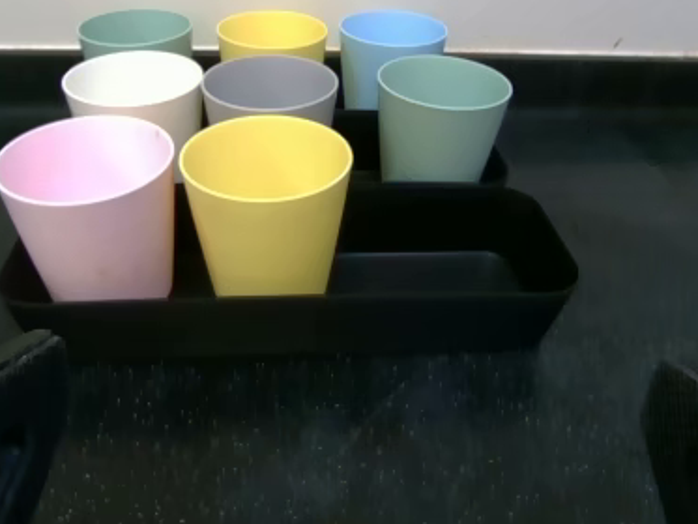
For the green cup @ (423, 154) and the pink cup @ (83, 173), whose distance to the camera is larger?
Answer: the green cup
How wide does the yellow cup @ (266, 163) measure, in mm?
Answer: 67 millimeters
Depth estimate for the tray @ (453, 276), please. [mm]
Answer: 348 millimeters
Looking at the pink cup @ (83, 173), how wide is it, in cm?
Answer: 6.7 centimeters
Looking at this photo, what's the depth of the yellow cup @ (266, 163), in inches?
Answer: 12.5 inches
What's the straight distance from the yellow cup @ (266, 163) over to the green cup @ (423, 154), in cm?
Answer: 9.5 centimeters
